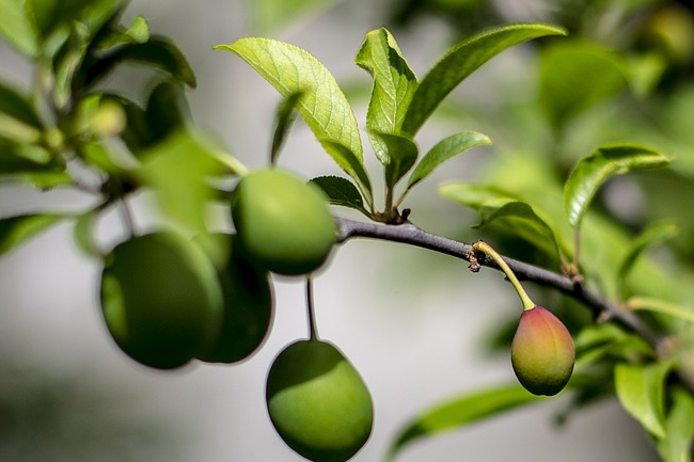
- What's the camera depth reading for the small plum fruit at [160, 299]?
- 8.8 in
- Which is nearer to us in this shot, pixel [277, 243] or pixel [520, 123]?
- pixel [277, 243]
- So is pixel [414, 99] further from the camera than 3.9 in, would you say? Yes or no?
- yes
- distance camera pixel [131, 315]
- 8.8 in
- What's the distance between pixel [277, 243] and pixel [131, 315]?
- 0.9 in
